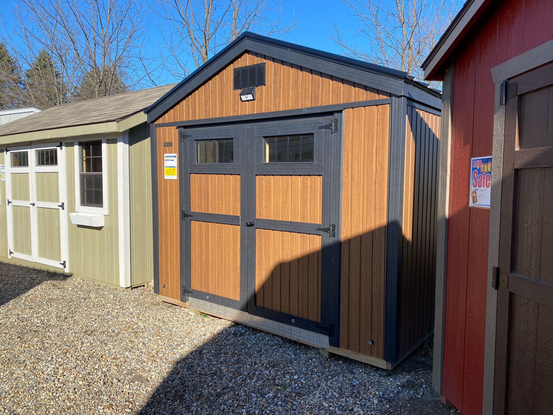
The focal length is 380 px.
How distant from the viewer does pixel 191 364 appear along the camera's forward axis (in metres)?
3.64

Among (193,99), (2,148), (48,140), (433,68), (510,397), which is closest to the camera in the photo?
(510,397)

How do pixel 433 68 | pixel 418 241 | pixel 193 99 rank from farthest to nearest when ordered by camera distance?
pixel 193 99, pixel 418 241, pixel 433 68

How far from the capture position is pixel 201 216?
4.70 meters

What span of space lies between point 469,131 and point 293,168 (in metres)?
1.71

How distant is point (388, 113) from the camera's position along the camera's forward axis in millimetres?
3270

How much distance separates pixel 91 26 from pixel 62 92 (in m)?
3.68

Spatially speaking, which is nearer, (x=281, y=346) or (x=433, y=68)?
(x=433, y=68)

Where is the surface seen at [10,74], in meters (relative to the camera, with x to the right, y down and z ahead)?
(-13.38, -6.71, 19.05)

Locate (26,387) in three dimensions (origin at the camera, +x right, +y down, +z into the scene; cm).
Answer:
(-214, 154, 324)

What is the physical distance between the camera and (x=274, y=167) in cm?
399

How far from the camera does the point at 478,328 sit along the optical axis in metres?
2.49

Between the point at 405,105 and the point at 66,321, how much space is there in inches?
182

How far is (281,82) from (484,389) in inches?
123

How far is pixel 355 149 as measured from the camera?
3.48 meters

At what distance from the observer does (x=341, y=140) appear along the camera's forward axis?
355 centimetres

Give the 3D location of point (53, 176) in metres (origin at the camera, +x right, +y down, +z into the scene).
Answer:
(-4.00, -0.56, 6.80)

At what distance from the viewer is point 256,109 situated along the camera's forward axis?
4.09m

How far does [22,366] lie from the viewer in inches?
142

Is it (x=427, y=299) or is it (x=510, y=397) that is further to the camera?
(x=427, y=299)

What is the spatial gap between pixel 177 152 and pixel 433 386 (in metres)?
3.78

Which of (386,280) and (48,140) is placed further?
(48,140)

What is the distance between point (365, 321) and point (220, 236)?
6.40ft
